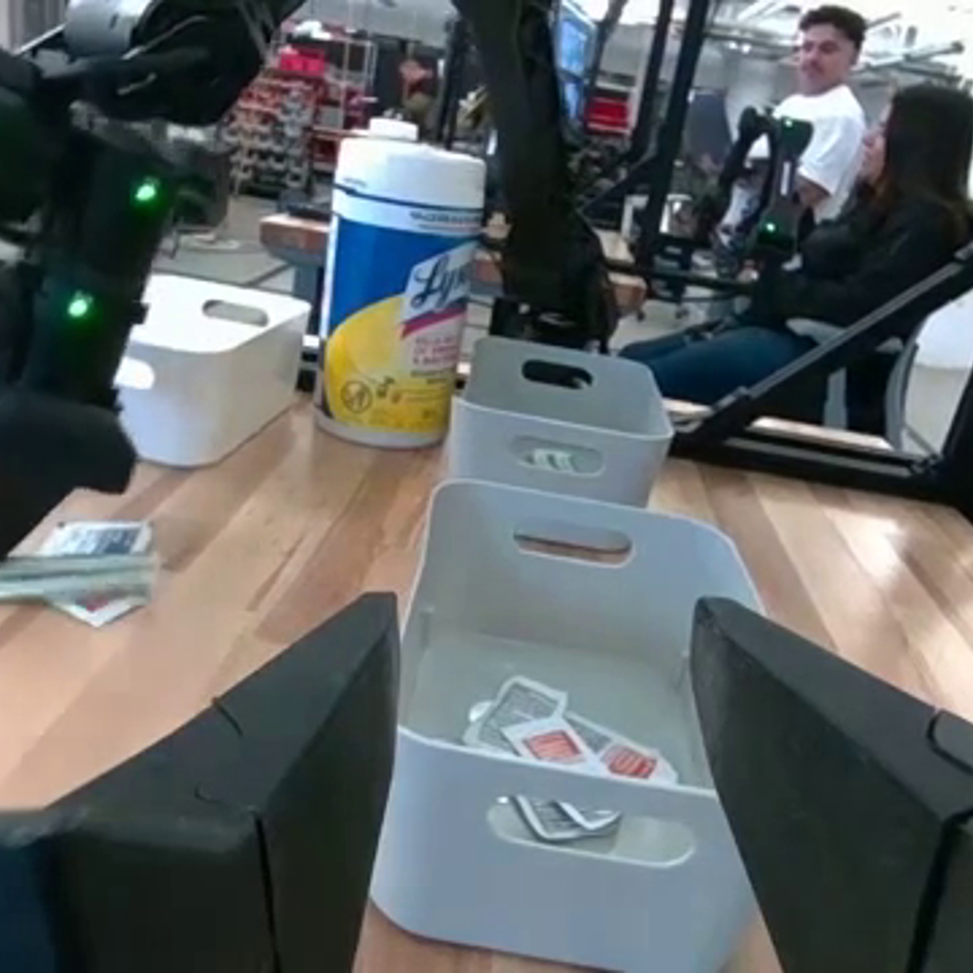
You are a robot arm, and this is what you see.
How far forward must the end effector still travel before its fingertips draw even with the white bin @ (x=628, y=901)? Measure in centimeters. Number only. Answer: 11.4
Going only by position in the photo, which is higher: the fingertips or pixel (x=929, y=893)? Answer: the fingertips
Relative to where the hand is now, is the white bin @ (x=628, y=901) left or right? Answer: right
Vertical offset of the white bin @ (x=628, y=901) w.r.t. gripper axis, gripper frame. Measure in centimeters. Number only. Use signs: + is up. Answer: -15.5
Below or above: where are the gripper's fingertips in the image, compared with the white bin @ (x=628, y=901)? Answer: above
